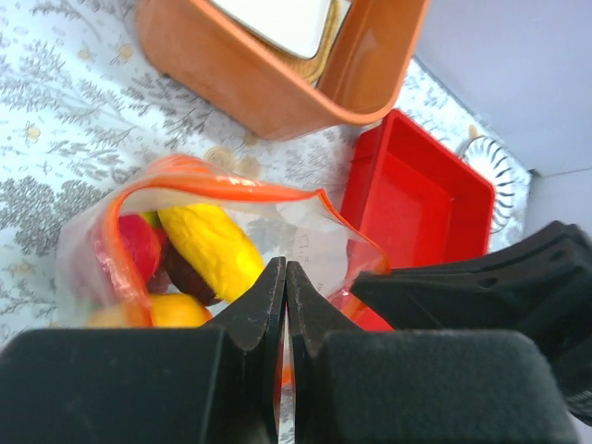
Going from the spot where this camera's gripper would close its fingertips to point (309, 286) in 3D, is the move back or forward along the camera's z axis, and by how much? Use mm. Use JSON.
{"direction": "back", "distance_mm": 40}

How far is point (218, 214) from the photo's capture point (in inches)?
11.16

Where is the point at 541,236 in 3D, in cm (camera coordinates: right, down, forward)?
(13.7, 0.6, 19.4)

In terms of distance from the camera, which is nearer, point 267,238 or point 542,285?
point 542,285

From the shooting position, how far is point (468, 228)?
0.648 metres

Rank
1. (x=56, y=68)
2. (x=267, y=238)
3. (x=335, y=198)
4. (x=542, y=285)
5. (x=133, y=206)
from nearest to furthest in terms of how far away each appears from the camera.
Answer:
(x=542, y=285)
(x=133, y=206)
(x=56, y=68)
(x=267, y=238)
(x=335, y=198)

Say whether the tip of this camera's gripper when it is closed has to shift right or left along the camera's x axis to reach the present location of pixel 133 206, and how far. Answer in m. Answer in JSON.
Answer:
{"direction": "left", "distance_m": 0.110}

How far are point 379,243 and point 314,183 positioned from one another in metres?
0.153

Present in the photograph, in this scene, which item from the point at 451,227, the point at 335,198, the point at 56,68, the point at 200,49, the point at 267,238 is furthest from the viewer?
the point at 451,227

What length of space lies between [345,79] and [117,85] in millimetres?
276

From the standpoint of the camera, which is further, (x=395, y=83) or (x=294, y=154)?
(x=294, y=154)

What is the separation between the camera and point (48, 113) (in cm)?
35.4

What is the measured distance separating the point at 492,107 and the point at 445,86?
12.8 centimetres

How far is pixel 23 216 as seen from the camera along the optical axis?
33.8 cm

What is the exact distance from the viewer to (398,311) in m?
0.222

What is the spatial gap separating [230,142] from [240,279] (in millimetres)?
241

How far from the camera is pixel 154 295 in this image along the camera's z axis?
264mm

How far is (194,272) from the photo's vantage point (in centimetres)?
28.4

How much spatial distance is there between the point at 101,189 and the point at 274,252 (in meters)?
0.218

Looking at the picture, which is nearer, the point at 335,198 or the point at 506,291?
the point at 506,291

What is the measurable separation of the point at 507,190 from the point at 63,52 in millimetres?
839

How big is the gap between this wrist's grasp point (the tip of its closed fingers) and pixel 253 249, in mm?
141

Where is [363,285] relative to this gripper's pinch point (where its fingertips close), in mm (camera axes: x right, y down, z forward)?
(49, 20, 80)

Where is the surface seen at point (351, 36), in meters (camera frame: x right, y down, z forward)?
(0.088, -0.264, 0.503)

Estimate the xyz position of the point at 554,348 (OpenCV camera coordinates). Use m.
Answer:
(0.129, 0.060, 0.174)

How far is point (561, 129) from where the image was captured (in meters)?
0.752

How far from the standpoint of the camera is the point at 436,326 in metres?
0.211
